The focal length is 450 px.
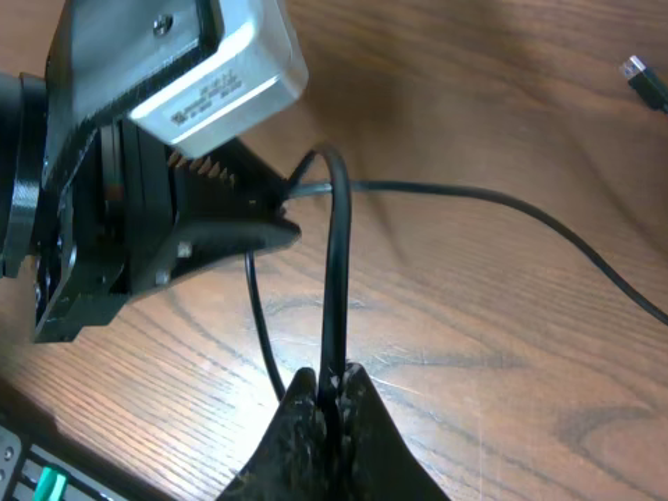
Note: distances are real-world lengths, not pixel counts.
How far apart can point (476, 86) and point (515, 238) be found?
12.0 cm

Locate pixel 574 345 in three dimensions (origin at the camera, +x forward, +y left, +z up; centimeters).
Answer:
(31.1, -16.3, -6.5)

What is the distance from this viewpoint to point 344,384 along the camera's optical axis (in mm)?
88

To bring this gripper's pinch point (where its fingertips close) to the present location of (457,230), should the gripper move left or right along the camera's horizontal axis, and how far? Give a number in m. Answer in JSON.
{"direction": "right", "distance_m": 0.094}

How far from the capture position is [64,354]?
1.301 feet

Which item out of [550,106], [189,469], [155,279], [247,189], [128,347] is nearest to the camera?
[155,279]

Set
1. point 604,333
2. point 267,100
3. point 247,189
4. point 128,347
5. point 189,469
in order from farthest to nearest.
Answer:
point 128,347, point 189,469, point 604,333, point 247,189, point 267,100

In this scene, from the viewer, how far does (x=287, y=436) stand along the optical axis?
69 mm

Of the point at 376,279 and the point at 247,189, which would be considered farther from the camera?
the point at 376,279

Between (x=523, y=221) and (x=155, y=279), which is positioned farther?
(x=523, y=221)

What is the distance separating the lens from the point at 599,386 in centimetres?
30.5

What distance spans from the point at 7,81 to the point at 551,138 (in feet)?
1.068

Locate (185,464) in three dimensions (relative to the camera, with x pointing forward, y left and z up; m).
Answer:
(0.360, 0.120, -0.173)

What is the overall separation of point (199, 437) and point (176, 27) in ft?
1.110

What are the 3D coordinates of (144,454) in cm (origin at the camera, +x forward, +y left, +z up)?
(36.8, 15.8, -16.9)

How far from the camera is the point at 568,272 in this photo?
0.317 m

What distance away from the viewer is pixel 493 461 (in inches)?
12.32

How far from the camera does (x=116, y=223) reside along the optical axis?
0.132 metres

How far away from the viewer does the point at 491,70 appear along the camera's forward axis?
345 mm

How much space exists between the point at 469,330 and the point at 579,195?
12.3cm

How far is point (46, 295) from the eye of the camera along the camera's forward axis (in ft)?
0.492

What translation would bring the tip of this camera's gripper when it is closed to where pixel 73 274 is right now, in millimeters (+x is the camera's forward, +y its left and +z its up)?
(29, 70, 28)

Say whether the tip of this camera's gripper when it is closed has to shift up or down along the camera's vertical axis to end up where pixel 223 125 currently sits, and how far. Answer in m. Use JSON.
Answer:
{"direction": "up", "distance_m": 0.069}

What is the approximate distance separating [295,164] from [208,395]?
201 mm

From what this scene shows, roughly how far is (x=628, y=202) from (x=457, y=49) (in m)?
0.168

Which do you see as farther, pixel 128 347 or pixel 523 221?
pixel 128 347

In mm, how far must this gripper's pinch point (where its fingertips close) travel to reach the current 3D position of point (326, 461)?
31
